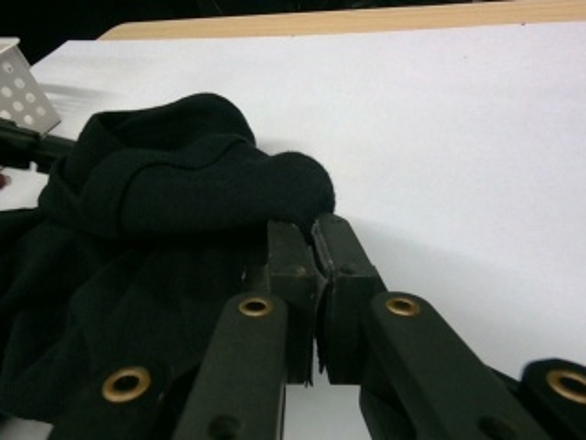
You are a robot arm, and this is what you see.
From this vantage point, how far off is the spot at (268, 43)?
0.404 m.

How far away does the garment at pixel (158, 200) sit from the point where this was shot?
0.129 m.

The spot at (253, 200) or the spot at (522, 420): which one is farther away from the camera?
The spot at (253, 200).

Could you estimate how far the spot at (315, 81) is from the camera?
0.331 m.

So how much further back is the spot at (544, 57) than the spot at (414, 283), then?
0.088 m.

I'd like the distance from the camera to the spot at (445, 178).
0.229 m.

